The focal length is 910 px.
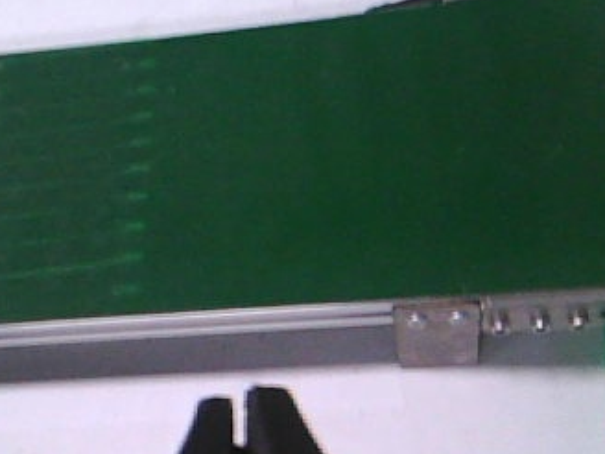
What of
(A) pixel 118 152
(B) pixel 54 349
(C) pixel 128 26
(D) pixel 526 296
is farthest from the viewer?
(C) pixel 128 26

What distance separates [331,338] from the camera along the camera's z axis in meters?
0.396

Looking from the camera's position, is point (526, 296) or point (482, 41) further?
point (482, 41)

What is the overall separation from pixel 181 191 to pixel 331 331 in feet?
0.289

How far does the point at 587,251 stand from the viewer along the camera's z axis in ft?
1.153

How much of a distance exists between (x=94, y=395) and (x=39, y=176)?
0.347 feet

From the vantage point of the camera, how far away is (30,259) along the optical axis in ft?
1.247

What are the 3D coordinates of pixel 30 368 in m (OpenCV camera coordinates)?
(-0.122, 0.064, 0.403)

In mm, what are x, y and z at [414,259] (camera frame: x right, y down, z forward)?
(43, 13, 359)

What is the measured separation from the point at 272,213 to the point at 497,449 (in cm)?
13.5

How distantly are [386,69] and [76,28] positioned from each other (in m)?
0.214

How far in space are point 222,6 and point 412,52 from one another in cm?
15.6

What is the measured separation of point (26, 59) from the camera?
0.432 meters

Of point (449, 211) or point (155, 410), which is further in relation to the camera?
point (155, 410)

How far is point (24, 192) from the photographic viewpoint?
1.299 feet

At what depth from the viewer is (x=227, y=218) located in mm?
378

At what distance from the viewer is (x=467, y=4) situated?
16.31 inches

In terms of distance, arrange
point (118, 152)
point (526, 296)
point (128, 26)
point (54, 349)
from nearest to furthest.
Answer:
point (526, 296)
point (54, 349)
point (118, 152)
point (128, 26)

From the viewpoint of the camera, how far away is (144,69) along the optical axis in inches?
16.55

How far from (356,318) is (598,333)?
0.118 meters

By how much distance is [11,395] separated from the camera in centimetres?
42.4

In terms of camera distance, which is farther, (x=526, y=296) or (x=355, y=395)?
(x=355, y=395)

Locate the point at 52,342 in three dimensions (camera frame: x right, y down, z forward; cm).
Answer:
(-10.2, 4.7, 36.7)
